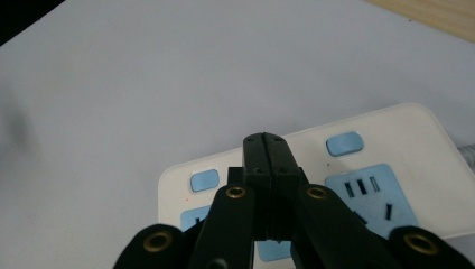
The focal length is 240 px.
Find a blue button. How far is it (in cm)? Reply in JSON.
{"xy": [345, 144], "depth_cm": 13.5}
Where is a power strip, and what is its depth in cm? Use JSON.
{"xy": [381, 155], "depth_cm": 12.8}
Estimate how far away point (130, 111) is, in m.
0.23
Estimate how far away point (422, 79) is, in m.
0.17
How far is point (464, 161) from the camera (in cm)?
11.8
